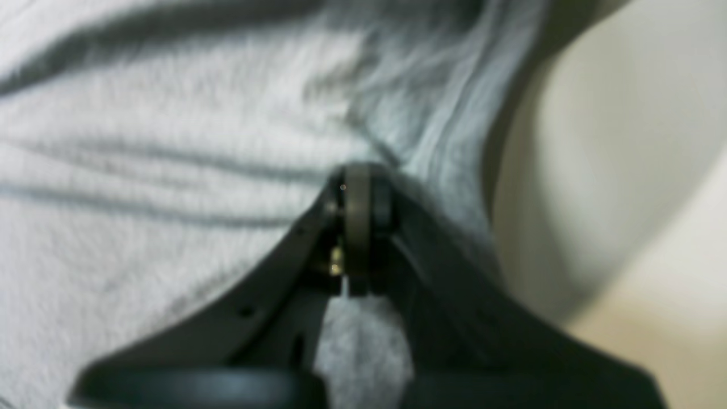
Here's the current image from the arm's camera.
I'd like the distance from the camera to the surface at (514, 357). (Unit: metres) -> approx. 0.048 m
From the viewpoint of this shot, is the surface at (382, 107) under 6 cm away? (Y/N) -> N
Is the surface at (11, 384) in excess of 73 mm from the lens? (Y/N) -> Y
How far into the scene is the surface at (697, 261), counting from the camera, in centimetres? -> approx. 10.8 cm
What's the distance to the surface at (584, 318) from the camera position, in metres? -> approx. 0.115 m
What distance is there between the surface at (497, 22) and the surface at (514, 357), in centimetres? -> approx. 11.7 cm
